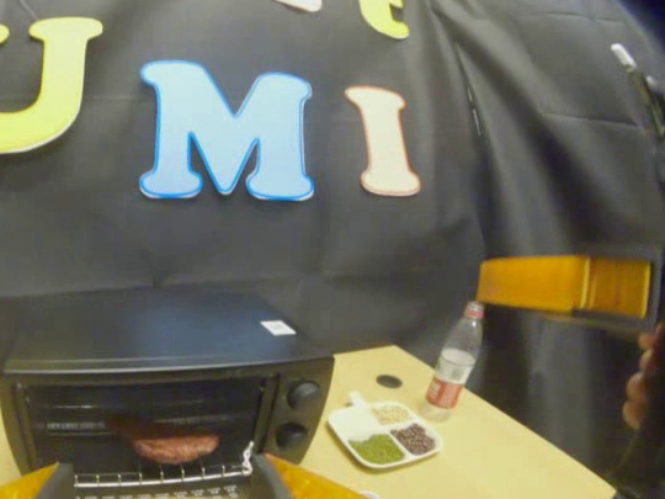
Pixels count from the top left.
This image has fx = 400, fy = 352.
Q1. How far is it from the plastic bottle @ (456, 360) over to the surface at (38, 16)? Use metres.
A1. around 1.00 metres

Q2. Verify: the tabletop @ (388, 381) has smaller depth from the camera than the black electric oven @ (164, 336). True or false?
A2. false

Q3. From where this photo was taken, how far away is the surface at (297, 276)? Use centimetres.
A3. around 83 centimetres

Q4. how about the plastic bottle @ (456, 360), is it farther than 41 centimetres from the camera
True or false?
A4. true

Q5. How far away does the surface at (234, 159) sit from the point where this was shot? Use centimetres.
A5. around 72 centimetres

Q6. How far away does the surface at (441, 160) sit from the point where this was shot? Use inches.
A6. around 41 inches

